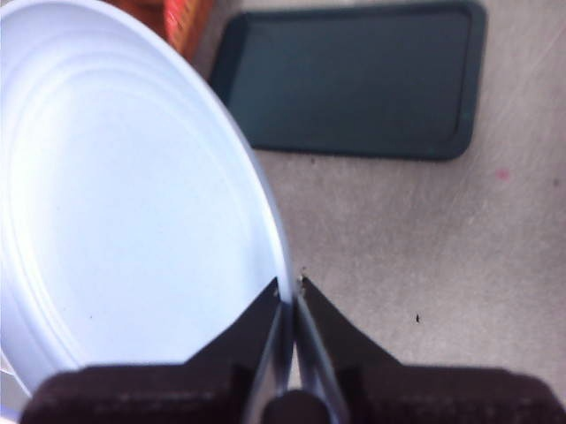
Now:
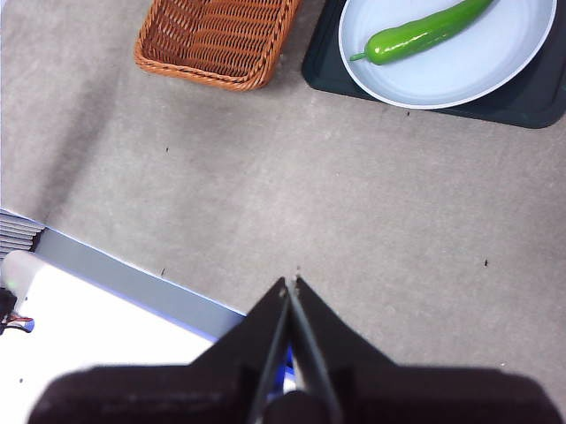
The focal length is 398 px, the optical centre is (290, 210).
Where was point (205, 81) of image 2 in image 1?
hidden
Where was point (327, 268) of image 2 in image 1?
hidden
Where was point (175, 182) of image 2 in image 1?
hidden
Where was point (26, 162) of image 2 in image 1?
out of view
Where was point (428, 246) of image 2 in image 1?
[353, 308]
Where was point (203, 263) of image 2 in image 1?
hidden
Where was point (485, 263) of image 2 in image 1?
[417, 319]
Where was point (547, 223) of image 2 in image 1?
[474, 264]
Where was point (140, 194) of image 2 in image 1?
hidden
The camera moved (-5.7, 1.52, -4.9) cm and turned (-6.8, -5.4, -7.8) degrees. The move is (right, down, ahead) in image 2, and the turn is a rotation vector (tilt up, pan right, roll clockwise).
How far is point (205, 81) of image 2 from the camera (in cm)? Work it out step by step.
Match in image 1: hidden, so can't triangulate
Depth ≈ 43.1 cm
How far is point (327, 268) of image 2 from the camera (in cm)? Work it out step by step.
Match in image 1: hidden, so can't triangulate
Depth ≈ 40.4 cm
